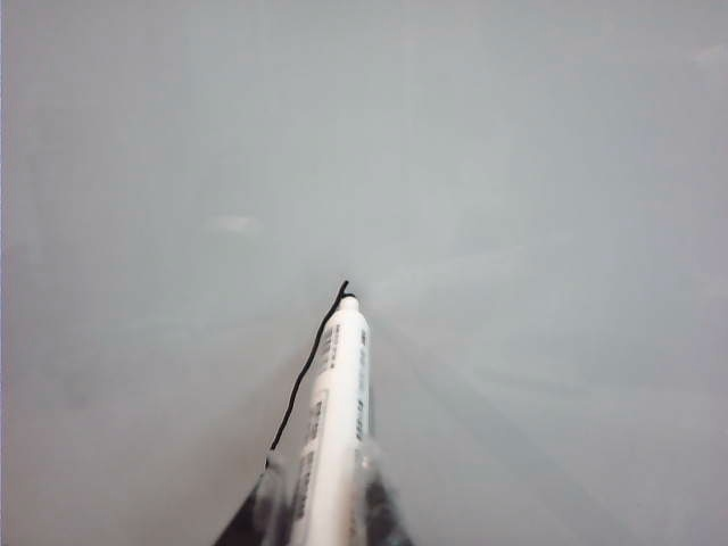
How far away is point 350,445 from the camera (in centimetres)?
11.2

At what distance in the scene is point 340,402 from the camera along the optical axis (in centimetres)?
12.4

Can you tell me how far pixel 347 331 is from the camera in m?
0.155

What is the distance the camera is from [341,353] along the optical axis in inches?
5.67

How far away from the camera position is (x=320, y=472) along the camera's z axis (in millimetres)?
104
